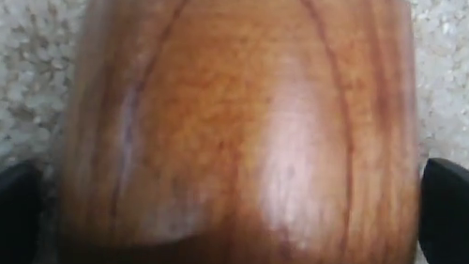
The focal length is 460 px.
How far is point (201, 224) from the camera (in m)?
0.066
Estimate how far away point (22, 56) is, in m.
0.125
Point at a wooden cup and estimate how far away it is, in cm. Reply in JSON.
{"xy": [240, 183], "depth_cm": 6.6}
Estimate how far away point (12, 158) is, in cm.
12.0
